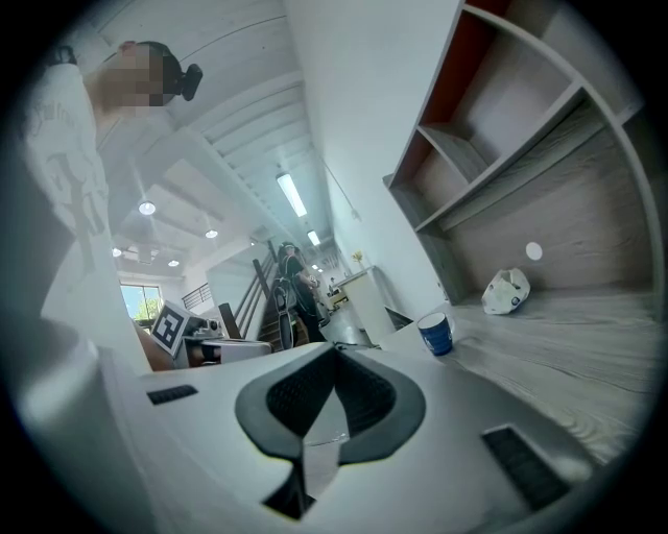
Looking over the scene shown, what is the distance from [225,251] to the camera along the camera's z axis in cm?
335.4

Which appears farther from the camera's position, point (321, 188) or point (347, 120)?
point (321, 188)

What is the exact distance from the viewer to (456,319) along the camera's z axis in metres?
0.43

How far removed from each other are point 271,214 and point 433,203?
313.8cm

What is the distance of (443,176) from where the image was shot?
0.46 m

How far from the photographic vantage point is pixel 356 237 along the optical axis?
2275 mm

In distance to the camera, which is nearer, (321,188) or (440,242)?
(440,242)

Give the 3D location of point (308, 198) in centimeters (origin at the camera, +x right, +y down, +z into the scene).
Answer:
(-55.4, -141.0, 320.3)

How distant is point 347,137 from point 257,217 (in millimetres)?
2354

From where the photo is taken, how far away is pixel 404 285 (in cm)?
135.0

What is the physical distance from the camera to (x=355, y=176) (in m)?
1.27

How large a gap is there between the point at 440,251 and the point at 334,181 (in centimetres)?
180.4

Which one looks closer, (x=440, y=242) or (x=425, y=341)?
(x=425, y=341)

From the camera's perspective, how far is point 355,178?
50.95 inches

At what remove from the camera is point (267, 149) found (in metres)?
1.74

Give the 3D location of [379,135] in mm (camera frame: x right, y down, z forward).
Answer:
(240, -689, 681)

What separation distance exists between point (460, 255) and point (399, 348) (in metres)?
0.45
